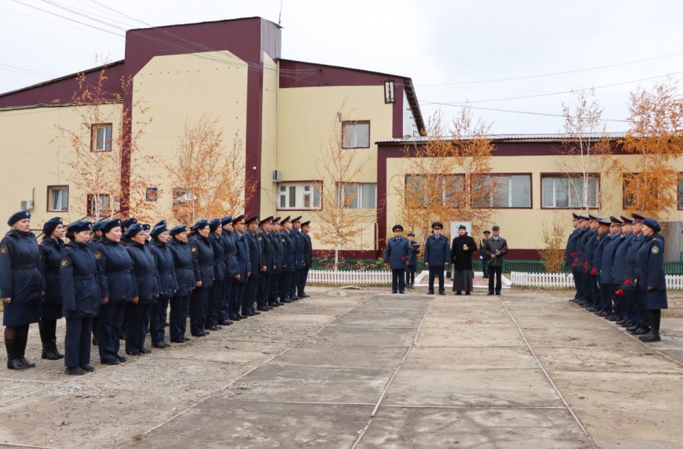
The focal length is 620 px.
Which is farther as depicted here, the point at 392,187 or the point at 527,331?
the point at 392,187

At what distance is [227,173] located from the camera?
27297mm

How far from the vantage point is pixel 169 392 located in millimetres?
6980

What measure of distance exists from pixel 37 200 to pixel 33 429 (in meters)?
32.9

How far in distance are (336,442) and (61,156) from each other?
110 feet

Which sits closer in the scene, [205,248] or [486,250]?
[205,248]

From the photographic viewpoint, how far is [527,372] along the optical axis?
7887 millimetres

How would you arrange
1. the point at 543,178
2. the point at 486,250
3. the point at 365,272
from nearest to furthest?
the point at 486,250 < the point at 365,272 < the point at 543,178

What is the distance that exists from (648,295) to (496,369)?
4.03 metres

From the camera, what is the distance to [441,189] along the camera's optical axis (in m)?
28.0

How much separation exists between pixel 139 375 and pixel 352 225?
71.8ft

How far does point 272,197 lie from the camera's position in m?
33.0

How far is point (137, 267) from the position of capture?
9250 mm

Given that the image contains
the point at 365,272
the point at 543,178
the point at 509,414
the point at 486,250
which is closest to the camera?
the point at 509,414

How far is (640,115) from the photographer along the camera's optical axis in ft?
88.5

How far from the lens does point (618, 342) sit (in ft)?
33.5

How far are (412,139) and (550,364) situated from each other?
21.9 m

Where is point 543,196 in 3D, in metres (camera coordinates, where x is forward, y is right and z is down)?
(29.16, 9.46, -1.31)

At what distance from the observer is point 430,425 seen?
564cm

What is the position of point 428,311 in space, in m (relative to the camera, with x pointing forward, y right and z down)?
(14.25, 1.99, 2.00)

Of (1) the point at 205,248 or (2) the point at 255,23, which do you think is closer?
(1) the point at 205,248

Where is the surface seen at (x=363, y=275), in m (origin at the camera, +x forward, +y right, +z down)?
(22.88, 0.80, 1.89)

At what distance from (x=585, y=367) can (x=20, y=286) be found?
295 inches
